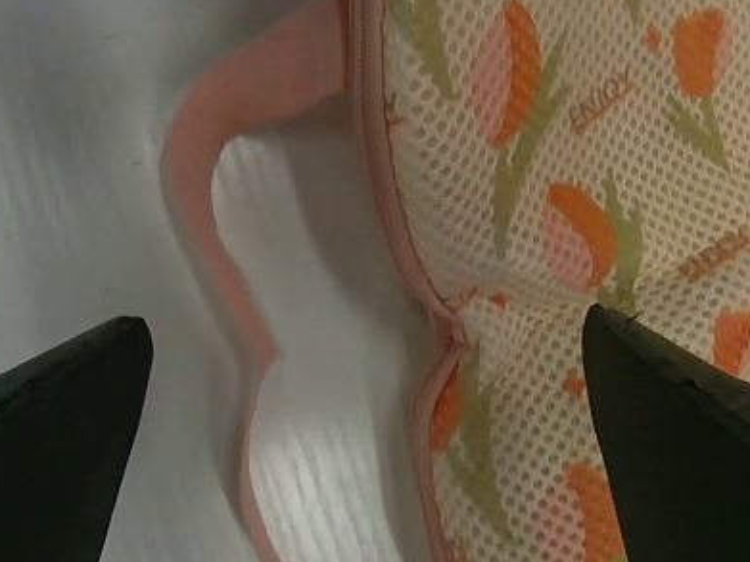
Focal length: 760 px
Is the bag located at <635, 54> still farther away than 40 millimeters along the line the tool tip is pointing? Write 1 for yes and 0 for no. 1
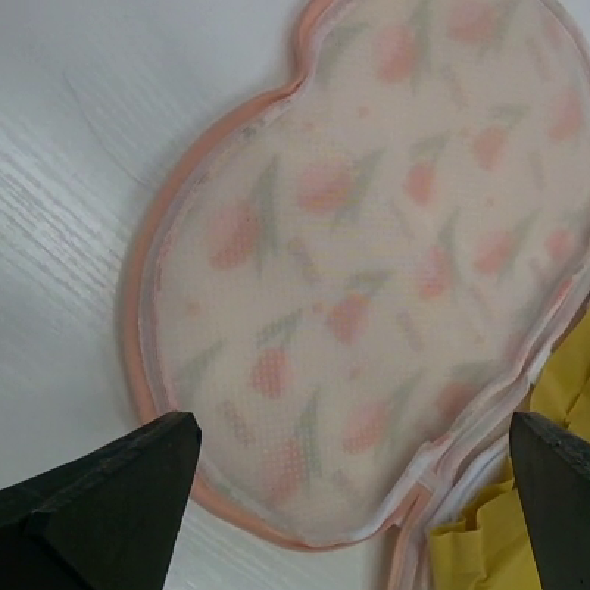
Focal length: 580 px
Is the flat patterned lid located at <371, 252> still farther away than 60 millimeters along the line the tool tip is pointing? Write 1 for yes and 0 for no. 1
